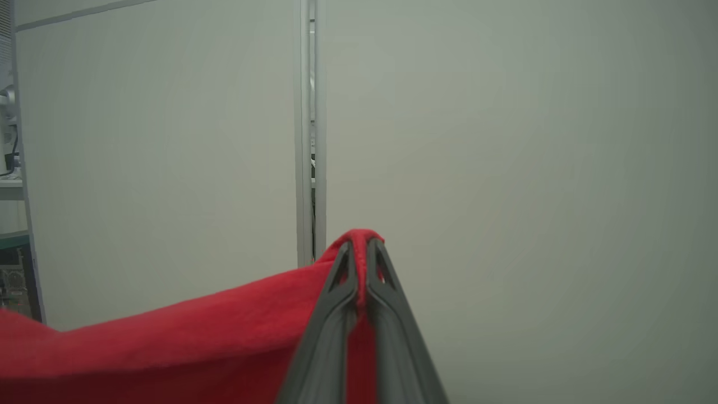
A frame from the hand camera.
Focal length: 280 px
- Work out whether point [346, 196] or point [69, 284] is the more distant one.
[A] point [69, 284]
[B] point [346, 196]
- [A]
- Find the depth of point [588, 162].
[A] 38 inches
[B] 22 inches
- [B]
- Please report the distance between the lens and point [524, 116].
[A] 22 inches
[B] 46 inches
[C] 95 inches
[D] 195 inches
- [A]
